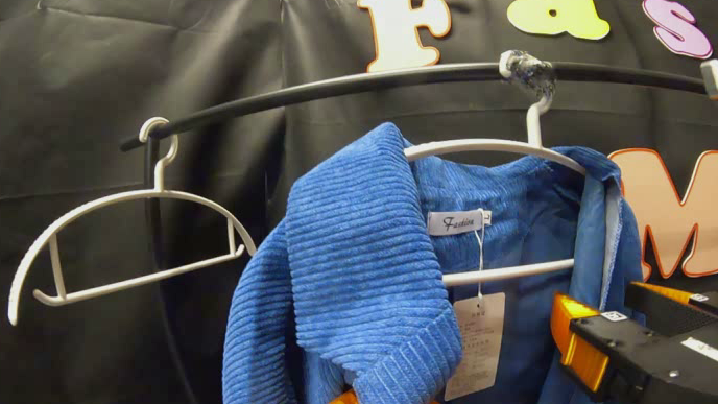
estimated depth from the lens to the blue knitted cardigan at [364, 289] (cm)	10.4
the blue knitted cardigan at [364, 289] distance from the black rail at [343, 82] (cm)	19.4
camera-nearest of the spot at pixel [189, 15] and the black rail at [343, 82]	black rail at [343, 82]
